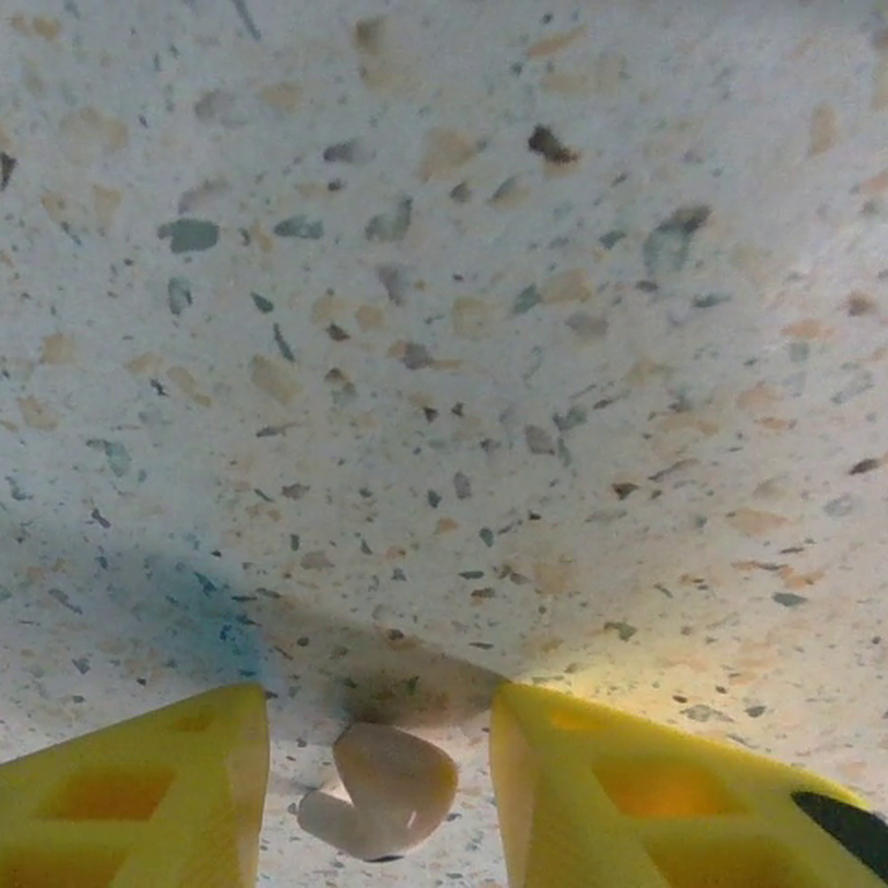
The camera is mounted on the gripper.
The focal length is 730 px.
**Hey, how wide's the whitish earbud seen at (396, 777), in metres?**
0.015

